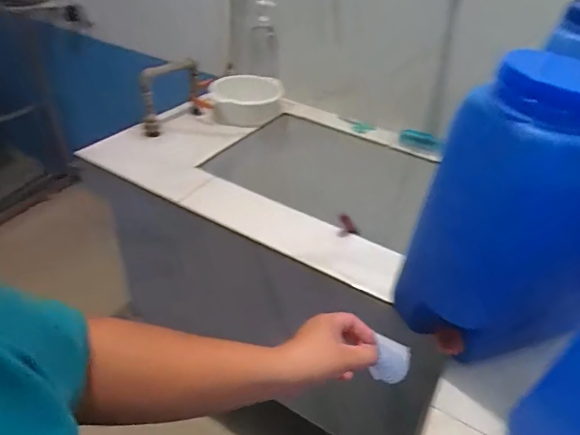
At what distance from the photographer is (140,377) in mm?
419

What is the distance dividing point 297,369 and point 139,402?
0.165 m

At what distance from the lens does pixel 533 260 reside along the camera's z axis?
513 millimetres

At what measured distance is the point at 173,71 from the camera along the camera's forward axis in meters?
1.082

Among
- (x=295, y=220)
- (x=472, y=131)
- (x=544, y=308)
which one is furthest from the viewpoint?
(x=295, y=220)

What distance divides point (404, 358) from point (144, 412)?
0.299 metres

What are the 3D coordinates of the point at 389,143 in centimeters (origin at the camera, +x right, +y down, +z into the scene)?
(28.3, -20.9, 118.5)

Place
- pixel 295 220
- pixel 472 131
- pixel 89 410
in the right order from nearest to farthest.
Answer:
pixel 89 410 → pixel 472 131 → pixel 295 220

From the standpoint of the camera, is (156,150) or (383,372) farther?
(156,150)

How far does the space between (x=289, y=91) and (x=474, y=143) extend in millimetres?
1035

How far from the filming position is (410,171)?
4.070 ft

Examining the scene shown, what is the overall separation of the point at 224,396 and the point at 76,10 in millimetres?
1842

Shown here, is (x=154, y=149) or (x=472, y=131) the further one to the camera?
(x=154, y=149)

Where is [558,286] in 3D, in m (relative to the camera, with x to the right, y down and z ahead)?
(0.333, 0.086, 0.517)

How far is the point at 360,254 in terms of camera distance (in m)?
0.840

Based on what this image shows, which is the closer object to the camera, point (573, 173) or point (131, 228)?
point (573, 173)

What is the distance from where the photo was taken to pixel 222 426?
1331 millimetres

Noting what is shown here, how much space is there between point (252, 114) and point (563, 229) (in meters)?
0.911

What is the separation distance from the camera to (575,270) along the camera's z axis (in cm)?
50.1

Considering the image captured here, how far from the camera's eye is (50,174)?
8.094 ft

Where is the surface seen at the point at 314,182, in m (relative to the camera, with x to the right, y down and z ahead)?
(0.075, -0.105, 1.262)

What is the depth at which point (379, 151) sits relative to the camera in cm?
119.8

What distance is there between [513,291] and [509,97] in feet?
0.845
